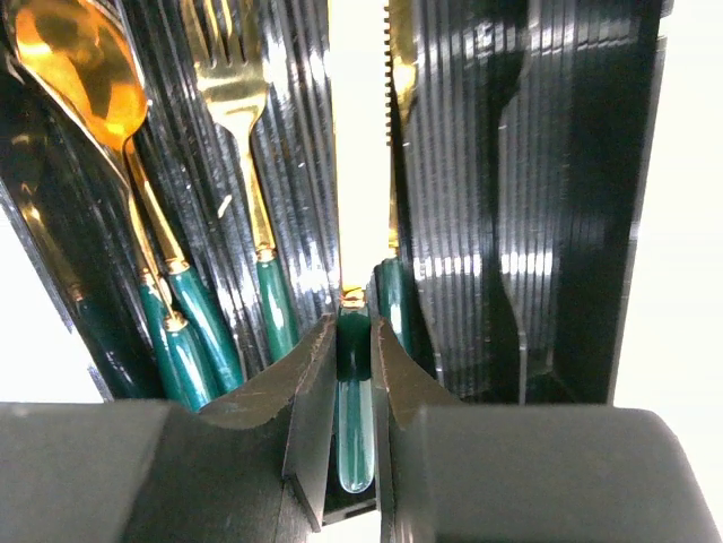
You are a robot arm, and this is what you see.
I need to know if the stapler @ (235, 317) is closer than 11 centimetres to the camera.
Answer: not found
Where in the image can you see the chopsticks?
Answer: chopsticks not visible
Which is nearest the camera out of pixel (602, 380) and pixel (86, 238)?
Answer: pixel (86, 238)
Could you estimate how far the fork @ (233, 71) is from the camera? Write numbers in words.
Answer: sixteen centimetres
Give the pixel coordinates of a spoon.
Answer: (77, 54)
